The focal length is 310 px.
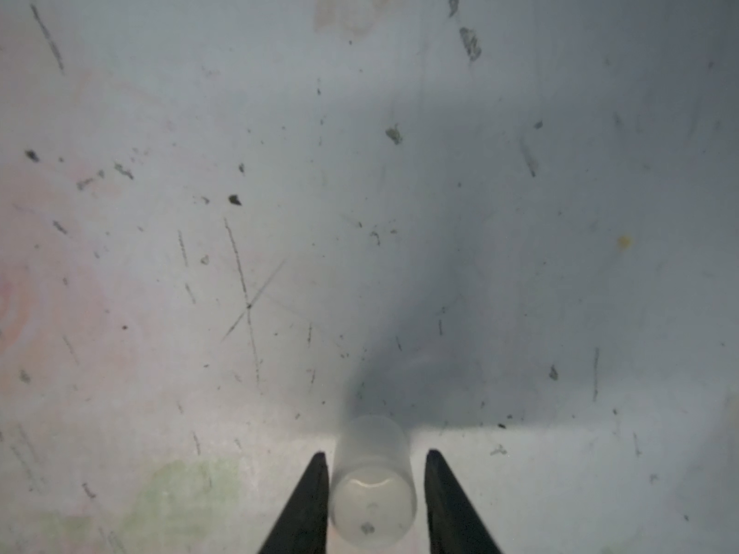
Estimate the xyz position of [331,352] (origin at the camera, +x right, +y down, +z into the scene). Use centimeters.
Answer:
(-1.2, 2.4, 10.3)

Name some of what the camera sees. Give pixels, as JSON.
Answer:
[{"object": "clear cap", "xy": [373, 495]}]

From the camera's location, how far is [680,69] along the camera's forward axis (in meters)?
0.10

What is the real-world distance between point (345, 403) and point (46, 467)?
4.16 inches

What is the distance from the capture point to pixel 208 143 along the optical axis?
9.5 cm

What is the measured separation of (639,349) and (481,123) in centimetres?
8.9

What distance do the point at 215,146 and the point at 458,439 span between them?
0.12m

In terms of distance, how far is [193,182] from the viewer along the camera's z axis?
96mm

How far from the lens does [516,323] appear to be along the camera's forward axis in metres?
0.10

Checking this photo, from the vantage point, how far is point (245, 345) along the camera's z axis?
10.2 centimetres

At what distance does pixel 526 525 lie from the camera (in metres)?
0.11

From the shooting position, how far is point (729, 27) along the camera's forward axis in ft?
0.31

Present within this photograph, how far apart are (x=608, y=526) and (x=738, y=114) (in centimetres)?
13.9

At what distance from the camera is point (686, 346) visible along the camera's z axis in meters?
0.10

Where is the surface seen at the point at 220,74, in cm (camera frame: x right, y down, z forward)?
(-4.3, -5.4, 9.3)
